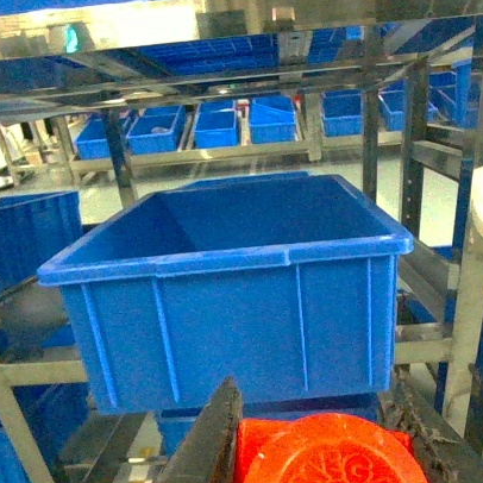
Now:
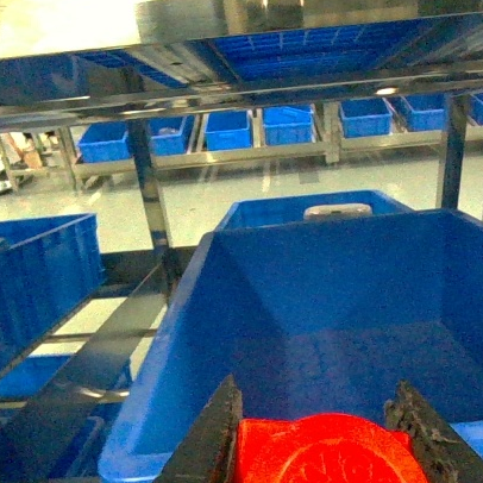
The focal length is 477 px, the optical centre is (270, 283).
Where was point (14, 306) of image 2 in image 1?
[7, 252]
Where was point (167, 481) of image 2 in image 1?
on the gripper
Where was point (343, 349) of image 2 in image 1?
hidden
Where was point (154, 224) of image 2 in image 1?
[126, 198]
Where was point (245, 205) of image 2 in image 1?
[202, 183]
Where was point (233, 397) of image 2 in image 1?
on the gripper
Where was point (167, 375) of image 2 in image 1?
[90, 250]
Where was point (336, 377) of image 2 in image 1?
hidden
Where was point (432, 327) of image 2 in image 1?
hidden
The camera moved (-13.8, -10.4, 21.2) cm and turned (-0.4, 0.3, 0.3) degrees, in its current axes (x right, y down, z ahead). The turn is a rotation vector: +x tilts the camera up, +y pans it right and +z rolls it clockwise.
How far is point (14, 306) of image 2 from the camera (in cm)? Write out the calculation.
In image 1: (7, 252)
Lens distortion: small
Without the rotation = (7, 252) rotated by (0.4, -0.3, -0.3) degrees = (3, 250)
Shift in y = 250 - 306 = -56 px
Pixels from centre = 250 - 283 = -33 px
Depth = (focal length * move down - pixels from centre * move ahead) / shift = (477 * (-10.4) - (-33) * 21.2) / (-56) = (-4960.8 - (-699.6)) / (-56) = -4261.2 / (-56) = 76.1 cm
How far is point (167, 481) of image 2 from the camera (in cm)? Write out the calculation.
In image 1: it moves with the camera, so can't triangulate
Estimated depth ≈ 6.8 cm
